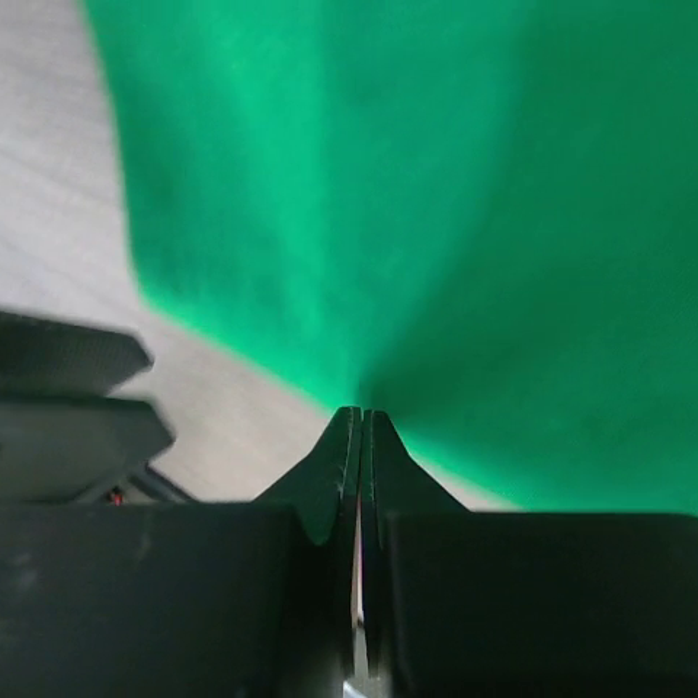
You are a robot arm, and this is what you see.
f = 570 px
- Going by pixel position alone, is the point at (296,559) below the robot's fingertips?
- Yes.
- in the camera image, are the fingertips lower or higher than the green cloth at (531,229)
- Lower.
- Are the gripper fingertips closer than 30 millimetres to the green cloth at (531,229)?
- No.
